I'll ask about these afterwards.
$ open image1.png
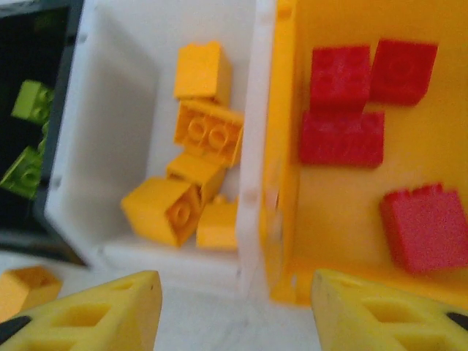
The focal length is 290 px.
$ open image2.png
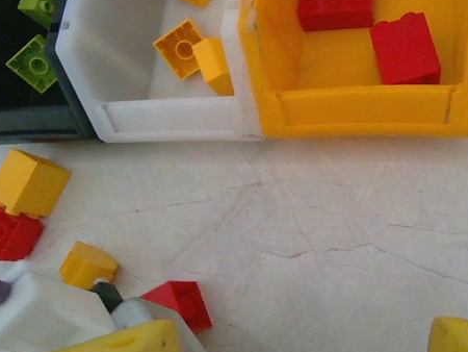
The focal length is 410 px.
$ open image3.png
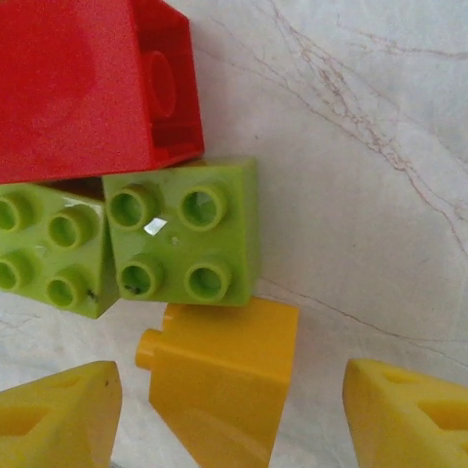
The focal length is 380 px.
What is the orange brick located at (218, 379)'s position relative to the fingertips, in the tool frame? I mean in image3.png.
0.1 inches to the left, 0.3 inches up, 0.3 inches back
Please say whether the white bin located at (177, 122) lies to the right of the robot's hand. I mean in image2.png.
No
